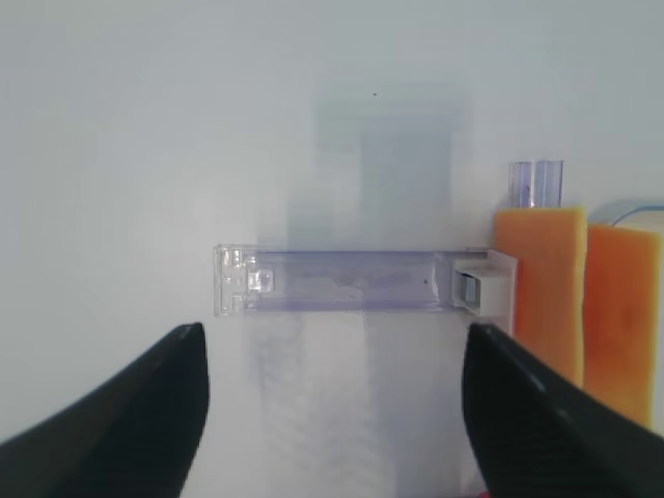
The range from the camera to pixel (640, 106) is 28.6 cm.
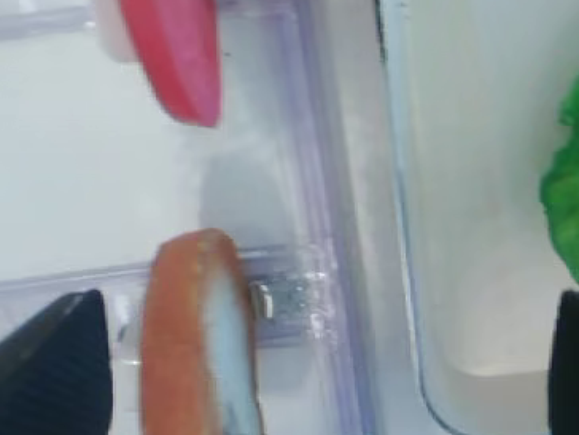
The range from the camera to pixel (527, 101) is 24.3 cm.
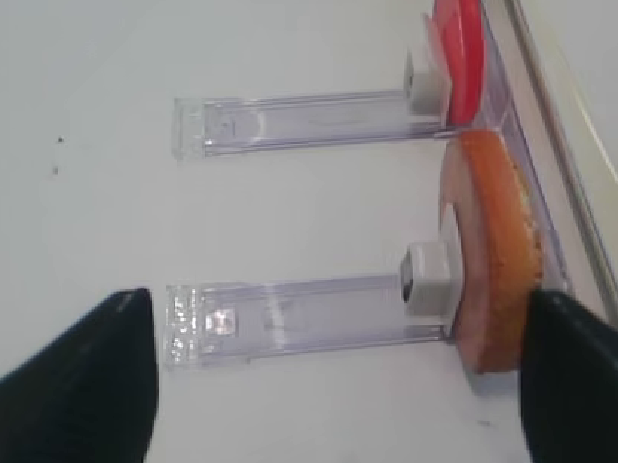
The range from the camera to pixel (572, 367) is 10.0 cm.
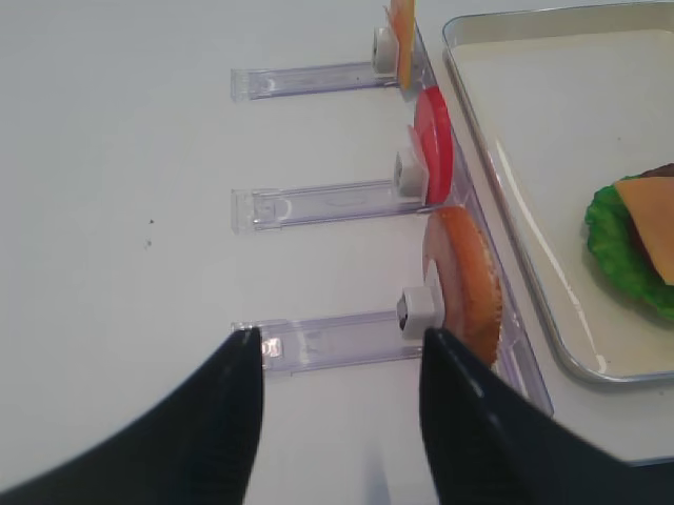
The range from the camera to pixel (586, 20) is 50.7 cm.
